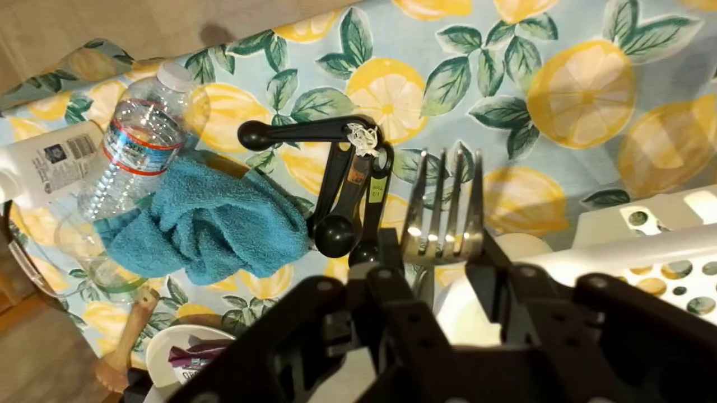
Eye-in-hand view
Prompt: what is distance of the spot at x=209, y=253 to the camera
(in inches) Round it.
Response: 17in

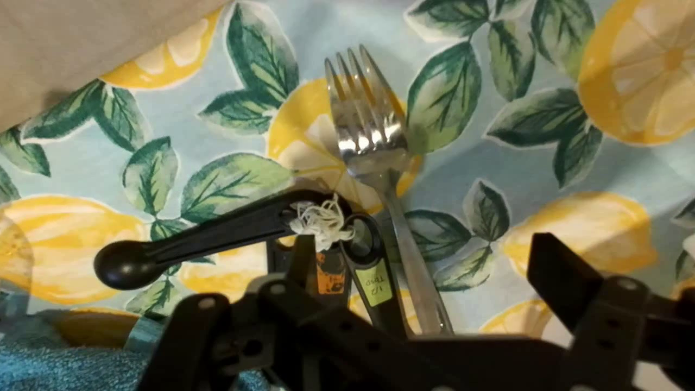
Prompt: what is distance of the fork at x=377, y=157 to the camera
(in inches) Round it.
Response: 7in

